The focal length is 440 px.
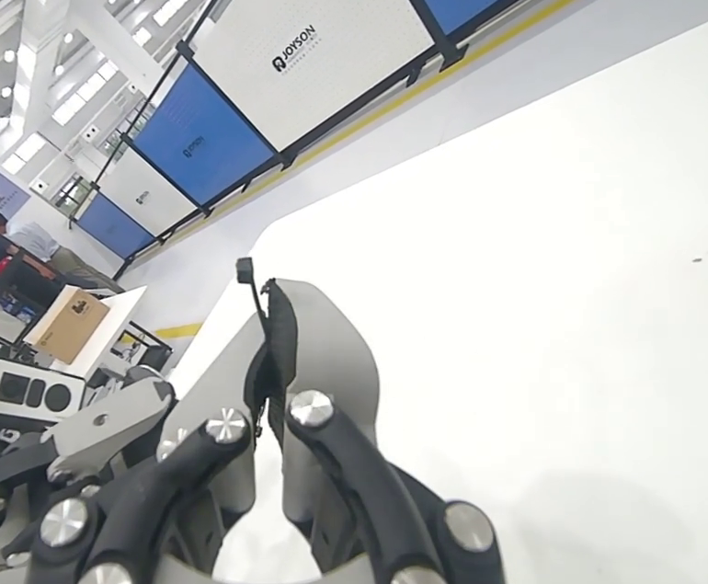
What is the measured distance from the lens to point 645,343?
0.750ft

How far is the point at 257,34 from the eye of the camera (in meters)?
2.47

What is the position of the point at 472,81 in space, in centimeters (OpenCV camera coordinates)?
(49.1, -90.6, 198.6)

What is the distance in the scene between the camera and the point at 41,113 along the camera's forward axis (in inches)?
175.86

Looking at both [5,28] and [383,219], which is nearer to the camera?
[383,219]

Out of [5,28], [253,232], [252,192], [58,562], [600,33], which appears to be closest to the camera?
[58,562]

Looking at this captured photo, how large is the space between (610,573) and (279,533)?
0.621 ft

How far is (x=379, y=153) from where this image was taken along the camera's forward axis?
2.16 m

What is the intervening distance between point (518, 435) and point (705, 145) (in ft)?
0.65

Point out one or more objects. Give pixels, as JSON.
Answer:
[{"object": "zip tie", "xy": [245, 271]}]

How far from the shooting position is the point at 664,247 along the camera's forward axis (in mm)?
257

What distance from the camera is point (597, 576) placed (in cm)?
17.7

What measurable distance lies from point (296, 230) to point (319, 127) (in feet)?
8.10

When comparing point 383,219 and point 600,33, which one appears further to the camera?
point 600,33

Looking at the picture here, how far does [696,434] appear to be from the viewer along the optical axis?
0.632 ft

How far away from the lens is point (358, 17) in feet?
7.43

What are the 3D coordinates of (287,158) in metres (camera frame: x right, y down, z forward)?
(-0.505, -0.994, 3.145)

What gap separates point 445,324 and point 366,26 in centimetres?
241.4
